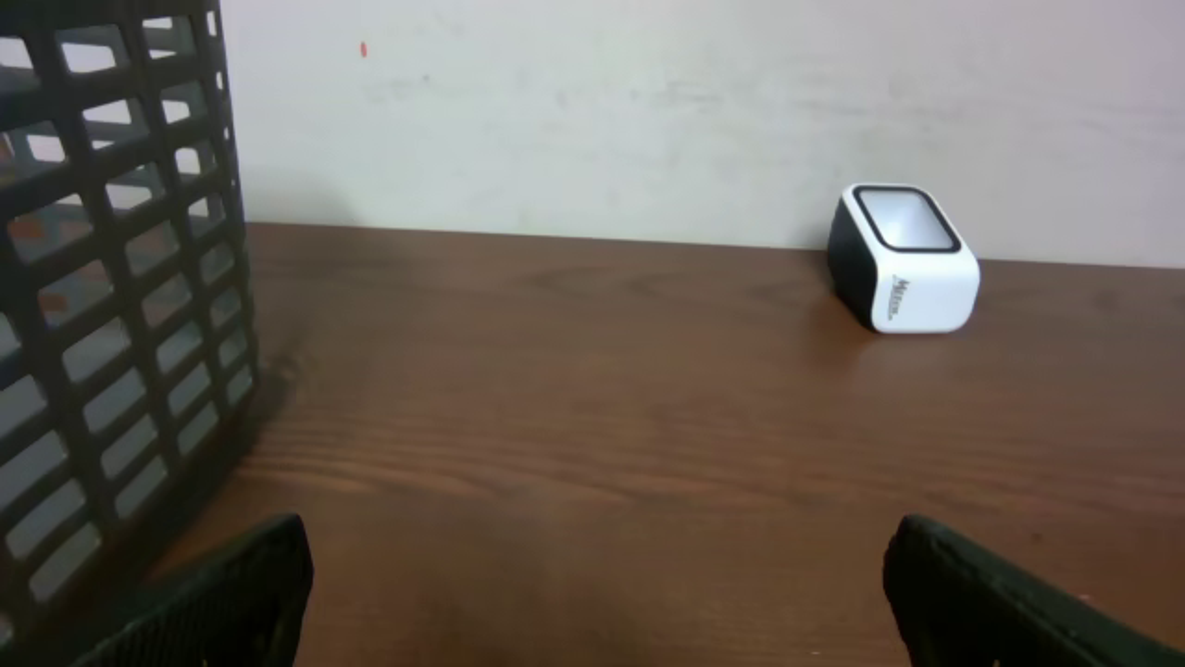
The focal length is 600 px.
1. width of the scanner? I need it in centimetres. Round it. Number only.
12
